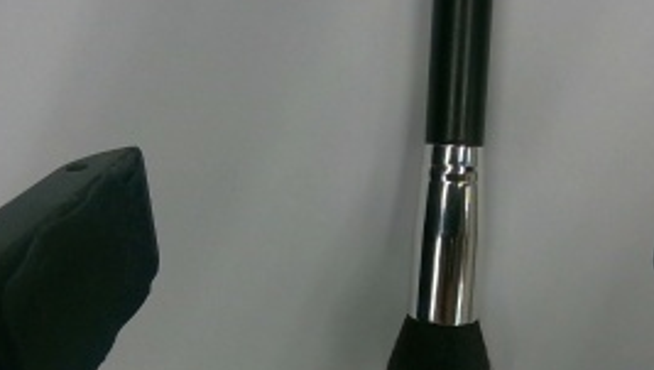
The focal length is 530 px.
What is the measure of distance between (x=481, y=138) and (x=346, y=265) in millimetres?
58

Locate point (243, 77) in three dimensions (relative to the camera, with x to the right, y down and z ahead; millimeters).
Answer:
(-25, -33, 167)

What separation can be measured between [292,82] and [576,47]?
0.086 meters

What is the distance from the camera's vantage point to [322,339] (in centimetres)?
17.2

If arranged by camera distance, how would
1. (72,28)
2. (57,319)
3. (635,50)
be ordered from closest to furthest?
(57,319), (635,50), (72,28)

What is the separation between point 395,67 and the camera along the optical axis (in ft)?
0.525

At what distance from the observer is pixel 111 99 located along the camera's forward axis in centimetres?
17.3

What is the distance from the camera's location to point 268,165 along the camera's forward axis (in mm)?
169

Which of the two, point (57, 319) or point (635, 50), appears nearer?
point (57, 319)

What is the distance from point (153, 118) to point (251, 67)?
35 mm

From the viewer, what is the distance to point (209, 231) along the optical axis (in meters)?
0.174

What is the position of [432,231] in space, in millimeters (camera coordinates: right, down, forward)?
(30, 13, 147)

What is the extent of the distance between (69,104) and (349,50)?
91 mm

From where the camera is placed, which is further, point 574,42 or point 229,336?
point 229,336

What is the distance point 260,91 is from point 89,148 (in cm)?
5.9

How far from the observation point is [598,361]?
160mm

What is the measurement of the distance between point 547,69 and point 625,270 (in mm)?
66

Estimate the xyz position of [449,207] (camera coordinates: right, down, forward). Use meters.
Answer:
(0.034, 0.006, 0.145)

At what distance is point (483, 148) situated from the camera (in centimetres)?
15.9

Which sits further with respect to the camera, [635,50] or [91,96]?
[91,96]

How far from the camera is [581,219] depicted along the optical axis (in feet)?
0.514

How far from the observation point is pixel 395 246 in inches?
6.53

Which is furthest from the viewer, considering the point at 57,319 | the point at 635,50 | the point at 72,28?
the point at 72,28
